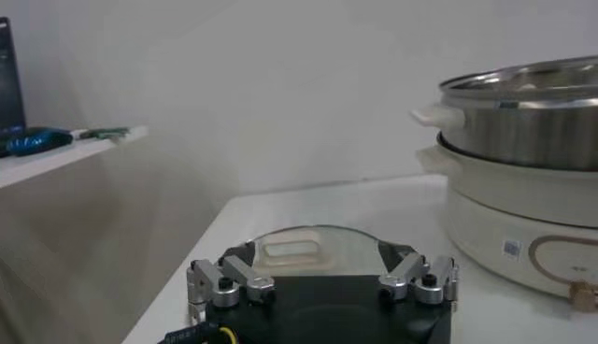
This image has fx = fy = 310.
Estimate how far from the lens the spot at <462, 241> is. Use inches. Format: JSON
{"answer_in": 15.3}
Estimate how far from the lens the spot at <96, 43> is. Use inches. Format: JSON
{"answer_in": 26.1}
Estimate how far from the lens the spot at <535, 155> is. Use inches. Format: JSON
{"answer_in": 11.0}
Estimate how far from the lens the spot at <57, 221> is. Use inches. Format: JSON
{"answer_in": 32.3}
